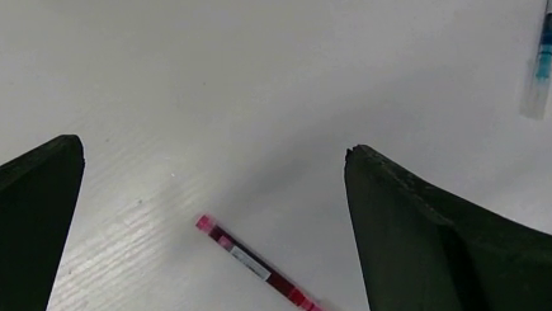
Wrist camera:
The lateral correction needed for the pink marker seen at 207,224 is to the left.
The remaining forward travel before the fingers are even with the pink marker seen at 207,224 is 64 mm.
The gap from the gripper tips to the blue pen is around 318 mm.
